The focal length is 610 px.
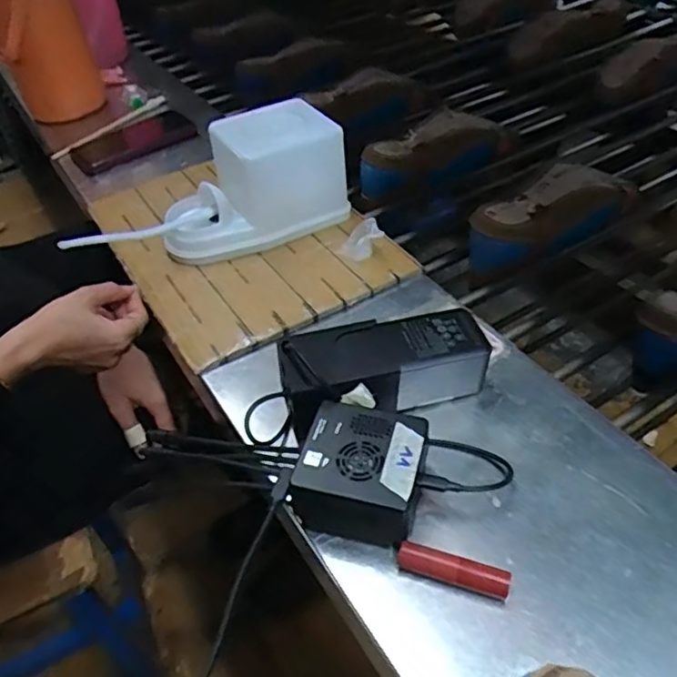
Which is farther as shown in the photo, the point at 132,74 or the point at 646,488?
the point at 132,74

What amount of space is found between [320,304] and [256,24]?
820 millimetres

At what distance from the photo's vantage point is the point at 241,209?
2.014ft

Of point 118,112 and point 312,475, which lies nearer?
point 312,475

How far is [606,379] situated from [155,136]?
0.723 meters

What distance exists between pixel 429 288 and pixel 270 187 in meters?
0.187

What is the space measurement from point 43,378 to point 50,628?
2.875 ft

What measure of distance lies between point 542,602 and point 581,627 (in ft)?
0.078

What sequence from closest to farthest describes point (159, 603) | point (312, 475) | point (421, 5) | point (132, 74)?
point (312, 475), point (132, 74), point (159, 603), point (421, 5)

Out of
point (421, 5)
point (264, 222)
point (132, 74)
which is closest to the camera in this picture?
point (264, 222)

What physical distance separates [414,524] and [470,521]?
0.038 metres

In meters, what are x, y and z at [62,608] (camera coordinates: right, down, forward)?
(-0.538, 0.525, 1.178)

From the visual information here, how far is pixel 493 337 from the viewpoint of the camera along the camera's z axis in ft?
1.717

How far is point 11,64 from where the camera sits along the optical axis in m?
0.823

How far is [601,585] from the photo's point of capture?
1.203ft

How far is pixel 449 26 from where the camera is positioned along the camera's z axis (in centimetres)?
125.4

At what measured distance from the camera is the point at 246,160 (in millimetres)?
579

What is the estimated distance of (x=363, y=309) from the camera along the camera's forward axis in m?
0.568

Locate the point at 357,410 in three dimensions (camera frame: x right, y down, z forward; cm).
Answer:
(1.3, 5.0, 41.7)

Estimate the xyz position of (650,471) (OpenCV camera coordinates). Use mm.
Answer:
(217, 93, 421)

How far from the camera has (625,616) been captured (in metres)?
0.354

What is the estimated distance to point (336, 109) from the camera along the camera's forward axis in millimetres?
873

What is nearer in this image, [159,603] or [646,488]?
[646,488]
